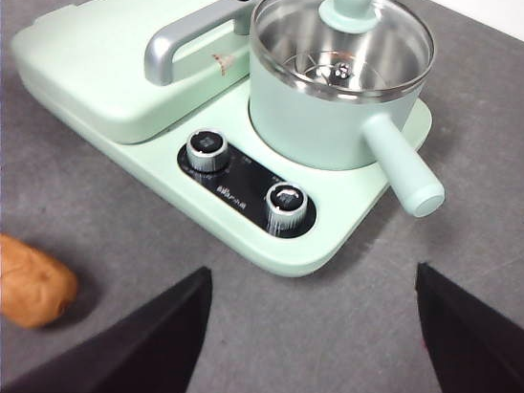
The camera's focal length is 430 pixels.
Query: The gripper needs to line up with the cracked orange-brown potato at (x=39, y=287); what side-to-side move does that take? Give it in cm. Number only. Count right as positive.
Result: -19.1
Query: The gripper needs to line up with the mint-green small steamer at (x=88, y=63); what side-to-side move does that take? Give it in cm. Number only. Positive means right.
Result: -19.9
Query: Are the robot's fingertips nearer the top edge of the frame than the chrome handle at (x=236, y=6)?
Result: no
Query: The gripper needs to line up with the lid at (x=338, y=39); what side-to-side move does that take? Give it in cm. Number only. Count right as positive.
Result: +2.3
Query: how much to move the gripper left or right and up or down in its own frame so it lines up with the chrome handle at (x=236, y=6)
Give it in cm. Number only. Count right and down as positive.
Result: (-7.2, -7.4)
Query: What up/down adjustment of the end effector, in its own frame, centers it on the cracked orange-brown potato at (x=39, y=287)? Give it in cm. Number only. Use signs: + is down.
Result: +10.9
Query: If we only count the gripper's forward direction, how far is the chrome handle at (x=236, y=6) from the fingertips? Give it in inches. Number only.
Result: 13.0
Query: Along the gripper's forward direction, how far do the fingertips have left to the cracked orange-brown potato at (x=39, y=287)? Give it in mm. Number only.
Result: 149
